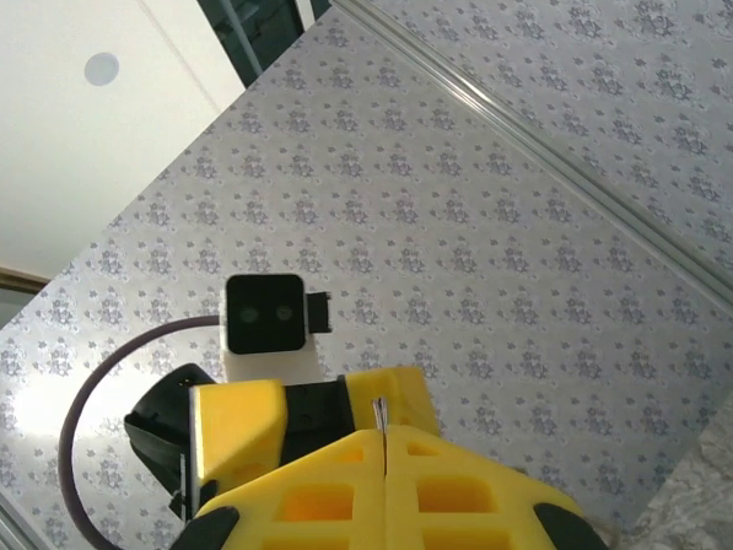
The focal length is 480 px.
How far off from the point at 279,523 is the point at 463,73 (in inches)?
35.13

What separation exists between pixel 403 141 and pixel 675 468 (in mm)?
660

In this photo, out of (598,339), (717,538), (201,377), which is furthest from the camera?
(598,339)

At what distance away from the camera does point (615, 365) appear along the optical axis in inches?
29.78

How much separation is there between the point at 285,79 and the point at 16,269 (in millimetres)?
1781

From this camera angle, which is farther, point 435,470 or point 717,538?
point 717,538

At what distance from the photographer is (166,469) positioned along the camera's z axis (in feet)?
0.951

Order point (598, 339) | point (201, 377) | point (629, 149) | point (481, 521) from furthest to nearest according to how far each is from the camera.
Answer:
point (598, 339) → point (629, 149) → point (201, 377) → point (481, 521)

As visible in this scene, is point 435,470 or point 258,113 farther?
point 258,113

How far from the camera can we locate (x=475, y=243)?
2.658 ft

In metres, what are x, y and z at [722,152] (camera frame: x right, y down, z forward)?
(0.443, -0.152, 0.578)

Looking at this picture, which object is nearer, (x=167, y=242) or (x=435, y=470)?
(x=435, y=470)

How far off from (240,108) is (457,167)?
1.357 ft

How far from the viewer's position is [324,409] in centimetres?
23.2

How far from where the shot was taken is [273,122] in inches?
34.55

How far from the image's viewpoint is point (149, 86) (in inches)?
80.19

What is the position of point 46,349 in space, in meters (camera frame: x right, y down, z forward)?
(-0.541, 0.125, 0.817)

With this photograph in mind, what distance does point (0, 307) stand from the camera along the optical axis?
7.023ft

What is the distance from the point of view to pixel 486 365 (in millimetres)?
768

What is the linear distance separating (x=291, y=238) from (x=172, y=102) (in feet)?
5.675

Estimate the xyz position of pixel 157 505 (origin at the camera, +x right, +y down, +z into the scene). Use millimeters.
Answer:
(-327, 362, 758)

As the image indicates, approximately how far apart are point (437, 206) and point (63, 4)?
1.530 m

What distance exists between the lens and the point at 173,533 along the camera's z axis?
0.748m
